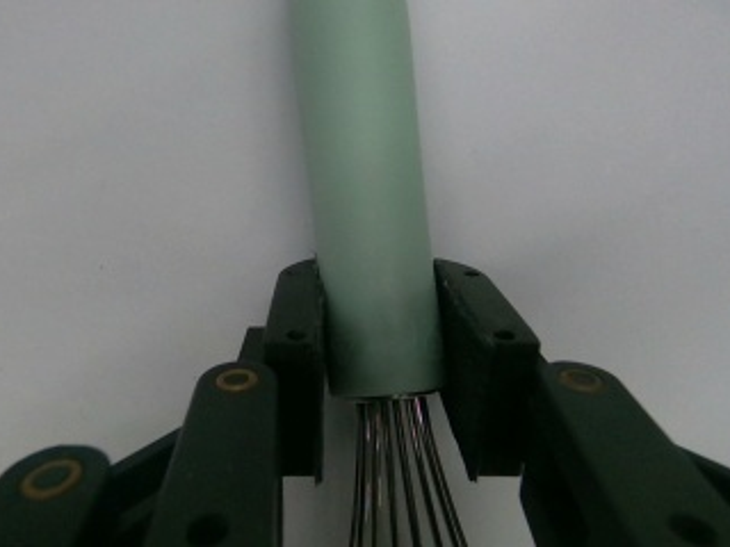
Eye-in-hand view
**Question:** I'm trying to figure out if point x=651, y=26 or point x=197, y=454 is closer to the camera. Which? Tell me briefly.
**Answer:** Point x=197, y=454, by the look of it.

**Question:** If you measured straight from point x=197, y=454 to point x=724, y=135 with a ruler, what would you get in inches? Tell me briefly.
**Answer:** Best guess: 5.3 in.

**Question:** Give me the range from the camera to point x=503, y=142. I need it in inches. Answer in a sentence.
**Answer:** I'd say 4.6 in.

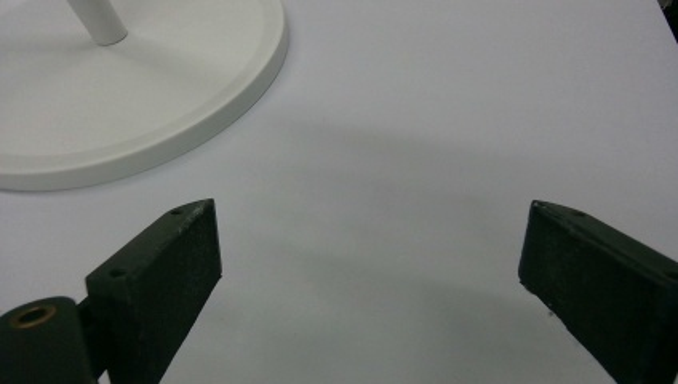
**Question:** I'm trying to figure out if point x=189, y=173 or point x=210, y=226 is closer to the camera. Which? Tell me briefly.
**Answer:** Point x=210, y=226, by the look of it.

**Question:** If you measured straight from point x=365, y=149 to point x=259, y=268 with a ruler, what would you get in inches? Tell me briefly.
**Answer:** Best guess: 2.7 in.

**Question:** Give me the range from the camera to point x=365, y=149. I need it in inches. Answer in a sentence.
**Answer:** I'd say 6.1 in.

